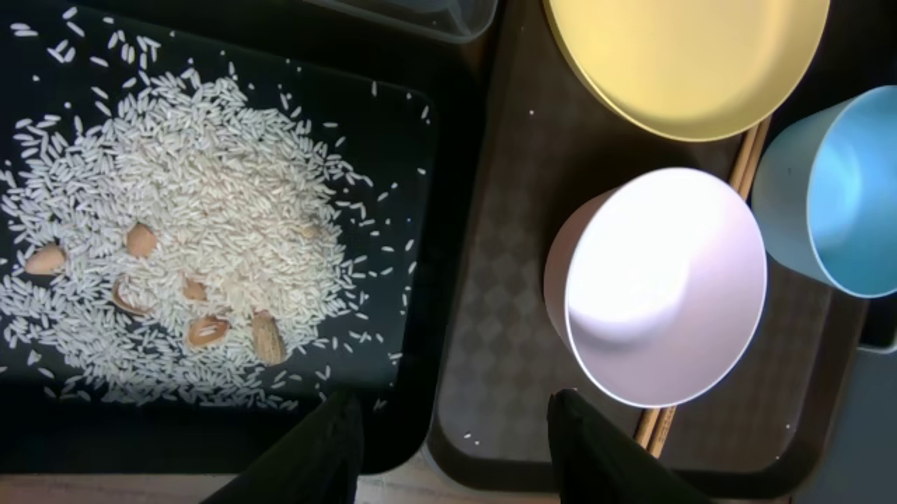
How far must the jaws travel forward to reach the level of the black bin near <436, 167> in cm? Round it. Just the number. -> 15
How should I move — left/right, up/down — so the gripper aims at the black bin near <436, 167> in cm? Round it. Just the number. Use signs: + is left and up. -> [1, 1]
